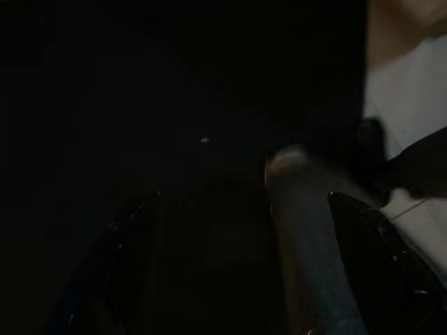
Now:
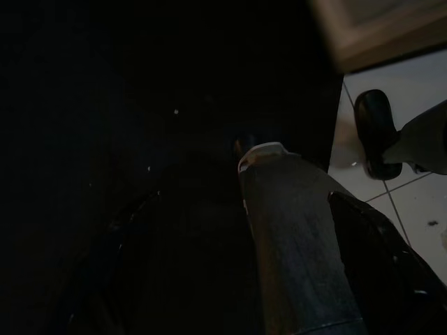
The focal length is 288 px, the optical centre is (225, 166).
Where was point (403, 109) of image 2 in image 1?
[431, 114]
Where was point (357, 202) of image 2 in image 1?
on the gripper
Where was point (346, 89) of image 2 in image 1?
[369, 102]
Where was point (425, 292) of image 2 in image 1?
on the gripper
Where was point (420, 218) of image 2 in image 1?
out of view
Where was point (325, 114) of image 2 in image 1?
[353, 127]
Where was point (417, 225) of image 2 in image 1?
out of view
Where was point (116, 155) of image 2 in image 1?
[158, 190]
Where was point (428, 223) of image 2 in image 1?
out of view
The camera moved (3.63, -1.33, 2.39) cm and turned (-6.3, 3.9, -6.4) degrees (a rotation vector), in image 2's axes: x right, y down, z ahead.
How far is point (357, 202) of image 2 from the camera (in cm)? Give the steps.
Same point in image 1: it moves with the camera, so can't triangulate
Estimated depth ≈ 9.5 cm
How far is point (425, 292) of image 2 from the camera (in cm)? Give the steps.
Same point in image 1: it moves with the camera, so can't triangulate
Estimated depth ≈ 6.3 cm
